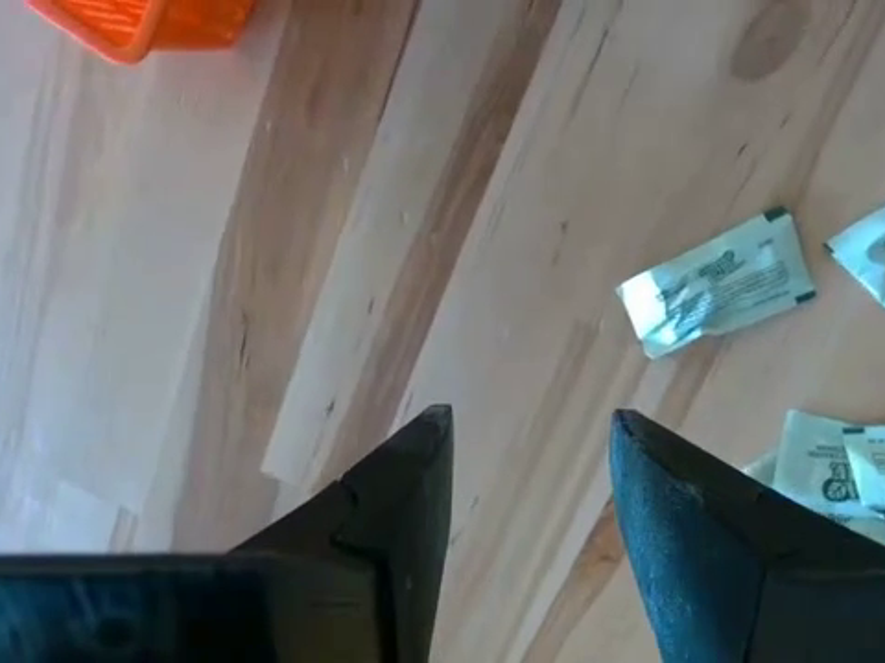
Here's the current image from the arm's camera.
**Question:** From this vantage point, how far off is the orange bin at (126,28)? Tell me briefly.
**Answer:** About 0.165 m.

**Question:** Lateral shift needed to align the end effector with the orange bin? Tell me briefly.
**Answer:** 0.111 m to the left, more or less.

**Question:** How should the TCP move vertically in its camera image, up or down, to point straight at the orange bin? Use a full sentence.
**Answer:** It has to go up to point at the orange bin.

